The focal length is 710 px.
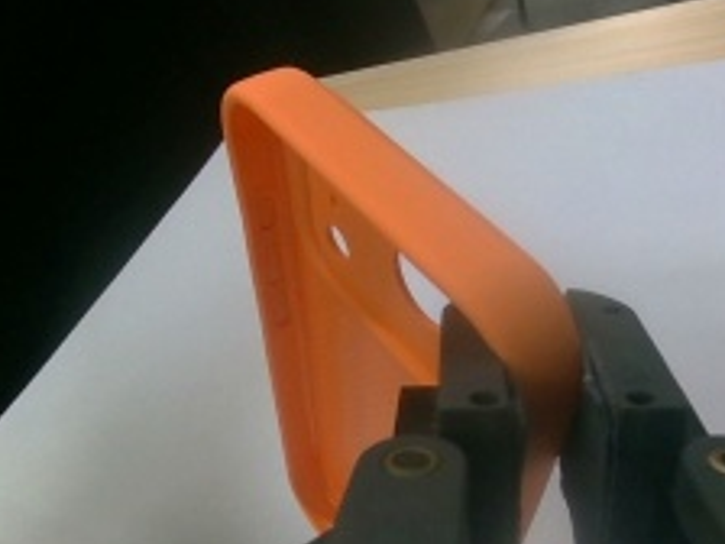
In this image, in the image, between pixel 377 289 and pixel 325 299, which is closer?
pixel 377 289

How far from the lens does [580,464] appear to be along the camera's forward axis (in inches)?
3.16

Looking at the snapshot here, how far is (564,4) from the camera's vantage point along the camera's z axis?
75.74 inches

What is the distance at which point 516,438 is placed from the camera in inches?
2.84

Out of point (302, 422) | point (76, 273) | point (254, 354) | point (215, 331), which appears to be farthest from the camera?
point (76, 273)

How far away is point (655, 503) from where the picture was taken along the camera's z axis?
70 mm

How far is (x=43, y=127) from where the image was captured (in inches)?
43.32

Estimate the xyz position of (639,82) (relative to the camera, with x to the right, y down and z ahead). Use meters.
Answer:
(0.155, -0.107, 0.382)

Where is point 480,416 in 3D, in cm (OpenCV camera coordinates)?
(1.2, 1.5, 7.2)

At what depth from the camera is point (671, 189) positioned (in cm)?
31.6

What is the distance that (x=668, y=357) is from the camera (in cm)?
26.0

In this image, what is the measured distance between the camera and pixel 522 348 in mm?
80

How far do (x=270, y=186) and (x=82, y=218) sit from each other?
1041mm

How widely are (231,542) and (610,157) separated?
267 millimetres

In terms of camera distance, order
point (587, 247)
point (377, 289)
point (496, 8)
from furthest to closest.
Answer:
point (496, 8)
point (587, 247)
point (377, 289)

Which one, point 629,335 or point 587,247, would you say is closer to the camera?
point 629,335

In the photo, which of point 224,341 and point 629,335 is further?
point 224,341

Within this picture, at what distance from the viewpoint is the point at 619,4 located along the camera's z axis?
176.7cm

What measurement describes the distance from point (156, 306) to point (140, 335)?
26 millimetres

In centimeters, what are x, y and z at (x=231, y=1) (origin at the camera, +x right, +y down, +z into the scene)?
(-26.0, -55.1, 151.6)

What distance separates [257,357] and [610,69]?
0.288 metres

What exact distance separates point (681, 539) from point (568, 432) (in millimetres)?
21
